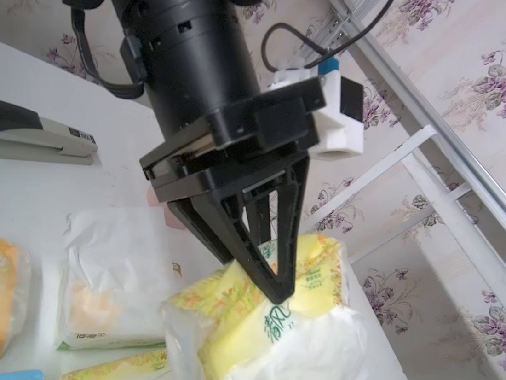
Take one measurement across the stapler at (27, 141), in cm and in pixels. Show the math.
Actual size ~ 6.0 cm
Opposite edges: (23, 160), (35, 112)
Size in the image = sqrt((35 - 23)**2 + (160 - 112)**2) = 49 px
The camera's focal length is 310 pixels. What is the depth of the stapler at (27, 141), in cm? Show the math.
Distance from the camera = focal length * actual size / size in the image = 310 * 6.0 / 49 = 38.0 cm
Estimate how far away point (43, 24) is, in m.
0.54
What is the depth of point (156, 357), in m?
0.33
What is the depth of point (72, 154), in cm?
43.8
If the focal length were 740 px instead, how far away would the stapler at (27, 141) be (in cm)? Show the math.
Distance from the camera = focal length * actual size / size in the image = 740 * 6.0 / 49 = 90.6 cm
